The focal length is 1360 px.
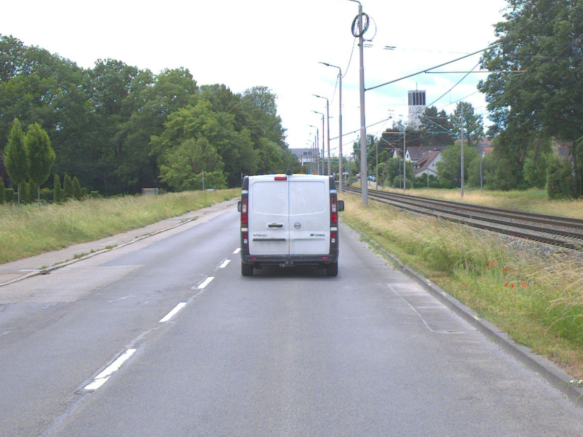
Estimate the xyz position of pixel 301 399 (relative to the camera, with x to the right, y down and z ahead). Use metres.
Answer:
(0.07, 1.39, 10.53)

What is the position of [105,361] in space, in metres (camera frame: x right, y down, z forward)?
(-1.77, 1.35, 13.04)

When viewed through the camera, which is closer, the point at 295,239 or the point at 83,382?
the point at 83,382

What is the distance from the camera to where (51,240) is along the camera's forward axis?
121ft

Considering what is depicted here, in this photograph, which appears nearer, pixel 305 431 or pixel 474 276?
pixel 305 431

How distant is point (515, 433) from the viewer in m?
9.03

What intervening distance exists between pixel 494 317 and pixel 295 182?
9295 millimetres

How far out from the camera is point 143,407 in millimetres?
10142

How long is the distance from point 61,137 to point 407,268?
173 ft

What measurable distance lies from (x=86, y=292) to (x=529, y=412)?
13.8 metres

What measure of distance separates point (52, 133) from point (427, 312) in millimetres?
62323

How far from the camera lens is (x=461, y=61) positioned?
52.7 meters

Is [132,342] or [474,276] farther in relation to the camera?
[474,276]

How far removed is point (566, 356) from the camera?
11988mm

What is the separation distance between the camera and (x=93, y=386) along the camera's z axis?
1119 cm

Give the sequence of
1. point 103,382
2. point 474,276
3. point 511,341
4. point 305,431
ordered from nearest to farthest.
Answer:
1. point 305,431
2. point 103,382
3. point 511,341
4. point 474,276

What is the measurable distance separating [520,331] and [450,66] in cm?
3940

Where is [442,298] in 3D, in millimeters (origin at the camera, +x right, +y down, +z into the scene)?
(2285, 1210, 20647)

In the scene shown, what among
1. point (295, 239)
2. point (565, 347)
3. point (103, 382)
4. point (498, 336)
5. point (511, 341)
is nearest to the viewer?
point (103, 382)

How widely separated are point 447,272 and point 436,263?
2578 mm

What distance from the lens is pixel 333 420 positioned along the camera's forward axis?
9.57 meters

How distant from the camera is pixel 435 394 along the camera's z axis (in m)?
10.8

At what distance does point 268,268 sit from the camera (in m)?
25.2
